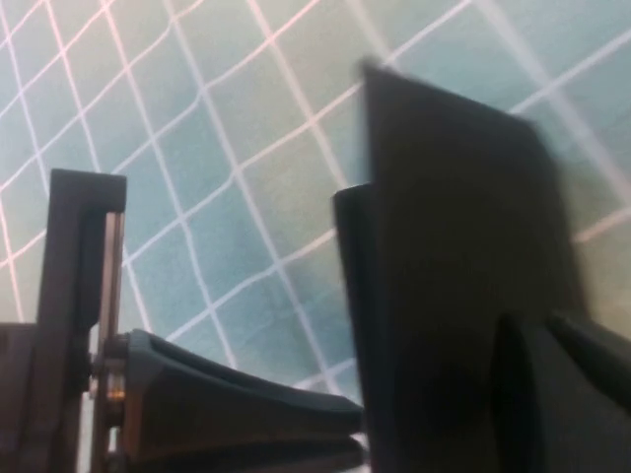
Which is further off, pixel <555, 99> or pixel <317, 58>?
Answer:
pixel <317, 58>
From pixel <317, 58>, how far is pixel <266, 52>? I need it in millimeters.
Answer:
approximately 36 millimetres
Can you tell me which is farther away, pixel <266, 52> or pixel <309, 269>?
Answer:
pixel <266, 52>
